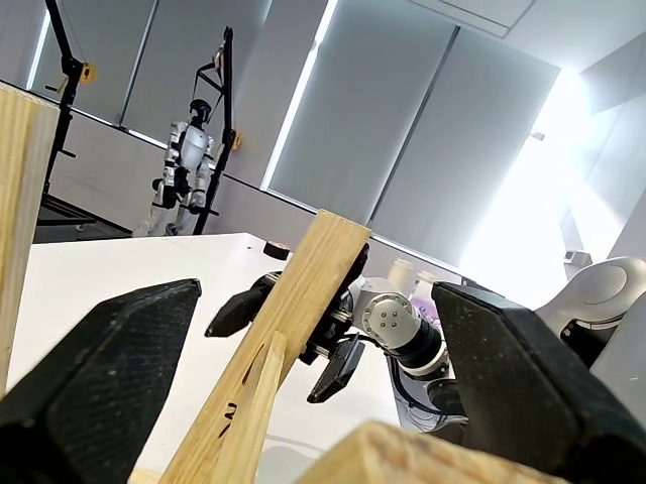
I want to know how far point (x=156, y=328) is from the camera.

73mm

Are the camera and point (x=419, y=346) separated by more than 100mm? Reply YES or NO.

YES

What's the distance from my viewpoint to point (x=142, y=430)?

67mm

I'm trying to tell which is farther from the camera, point (x=130, y=336) or point (x=220, y=325).

point (x=220, y=325)

Compare point (x=103, y=334) with point (x=331, y=357): which one is closer to the camera?

point (x=103, y=334)

